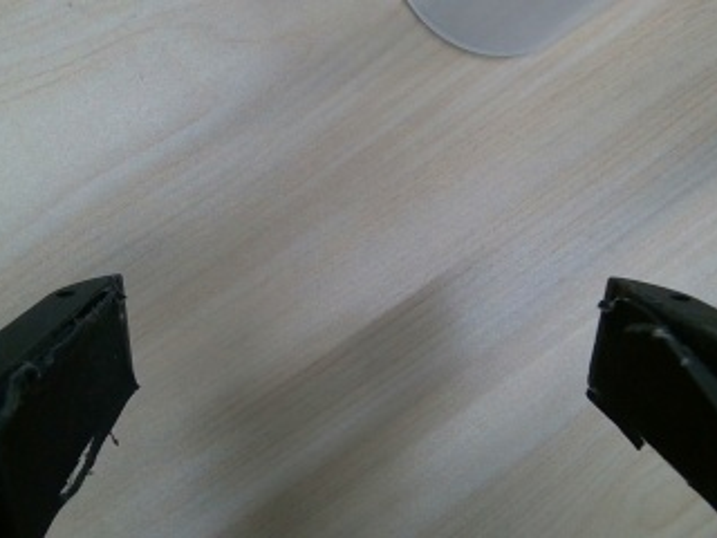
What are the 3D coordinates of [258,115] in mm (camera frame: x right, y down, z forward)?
(-27, -42, 130)

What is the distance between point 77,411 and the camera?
7.1 cm

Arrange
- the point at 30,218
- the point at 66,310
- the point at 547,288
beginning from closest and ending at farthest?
the point at 66,310 → the point at 30,218 → the point at 547,288

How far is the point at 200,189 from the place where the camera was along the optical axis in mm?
126

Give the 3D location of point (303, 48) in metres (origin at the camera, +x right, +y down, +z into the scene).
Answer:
(-0.015, -0.061, 0.134)

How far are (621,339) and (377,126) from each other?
0.082m

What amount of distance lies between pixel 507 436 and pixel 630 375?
60 mm

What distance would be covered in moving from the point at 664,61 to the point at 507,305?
0.089 m

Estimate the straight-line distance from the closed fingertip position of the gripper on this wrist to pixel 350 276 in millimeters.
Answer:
19

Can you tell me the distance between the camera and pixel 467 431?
5.30 inches

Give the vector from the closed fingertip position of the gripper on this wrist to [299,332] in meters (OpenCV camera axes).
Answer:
(-0.015, 0.009, 0.015)

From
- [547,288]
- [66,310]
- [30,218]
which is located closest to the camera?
[66,310]

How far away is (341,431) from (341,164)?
72 millimetres

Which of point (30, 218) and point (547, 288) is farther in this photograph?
point (547, 288)

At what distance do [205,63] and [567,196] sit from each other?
0.356 ft

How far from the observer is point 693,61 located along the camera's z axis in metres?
0.155

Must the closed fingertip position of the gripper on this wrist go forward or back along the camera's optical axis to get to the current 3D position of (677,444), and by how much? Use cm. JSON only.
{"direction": "back", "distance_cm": 3.8}

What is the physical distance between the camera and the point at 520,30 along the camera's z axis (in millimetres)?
146

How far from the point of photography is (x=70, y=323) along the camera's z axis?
71 mm

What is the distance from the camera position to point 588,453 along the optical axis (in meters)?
0.140

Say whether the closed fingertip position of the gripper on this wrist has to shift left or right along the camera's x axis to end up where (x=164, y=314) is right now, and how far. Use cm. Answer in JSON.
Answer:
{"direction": "left", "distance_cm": 5.0}

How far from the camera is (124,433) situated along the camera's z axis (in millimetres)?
119

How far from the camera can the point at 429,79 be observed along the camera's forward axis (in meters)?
0.140

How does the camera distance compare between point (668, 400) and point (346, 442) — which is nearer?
point (668, 400)

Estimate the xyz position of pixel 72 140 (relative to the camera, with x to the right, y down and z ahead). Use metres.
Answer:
(-0.075, -0.034, 0.121)

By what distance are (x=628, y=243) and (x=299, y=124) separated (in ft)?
0.329

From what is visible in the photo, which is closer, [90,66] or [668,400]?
[668,400]
